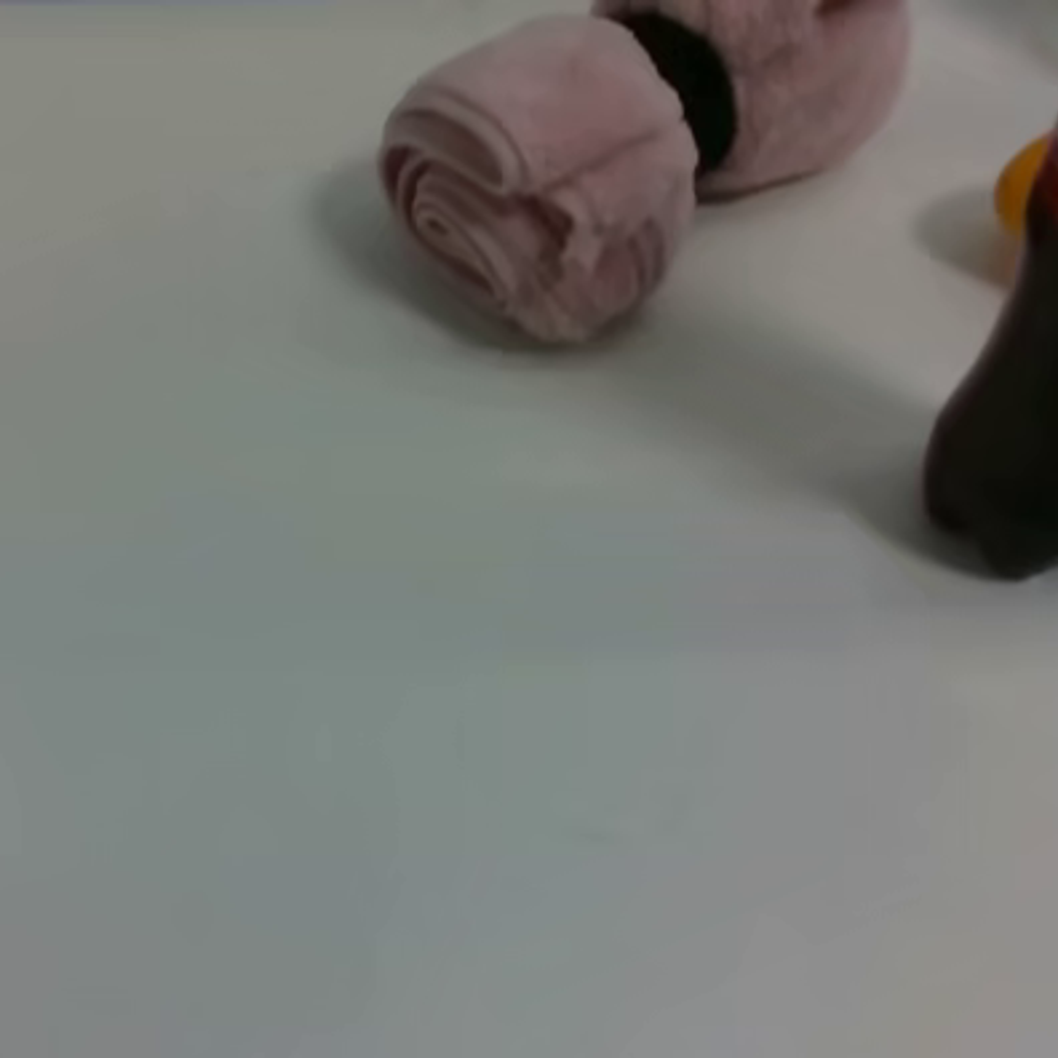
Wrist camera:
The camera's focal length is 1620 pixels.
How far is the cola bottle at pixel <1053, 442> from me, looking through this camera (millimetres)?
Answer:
420 millimetres
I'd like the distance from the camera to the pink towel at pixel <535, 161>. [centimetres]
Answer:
45.7 centimetres
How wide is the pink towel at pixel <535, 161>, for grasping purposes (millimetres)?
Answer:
82 millimetres
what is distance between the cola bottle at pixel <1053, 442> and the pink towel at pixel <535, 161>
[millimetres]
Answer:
157 millimetres
